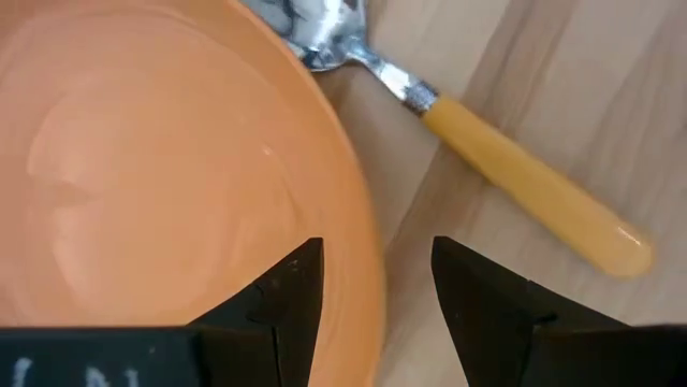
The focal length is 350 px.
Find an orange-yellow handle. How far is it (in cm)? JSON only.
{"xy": [581, 220], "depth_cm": 12.8}
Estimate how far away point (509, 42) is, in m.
0.12
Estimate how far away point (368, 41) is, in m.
0.14
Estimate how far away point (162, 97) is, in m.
0.15
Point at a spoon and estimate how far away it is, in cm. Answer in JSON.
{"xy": [318, 25], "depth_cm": 13.9}
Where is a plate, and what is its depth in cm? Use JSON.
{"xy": [179, 170], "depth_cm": 15.7}
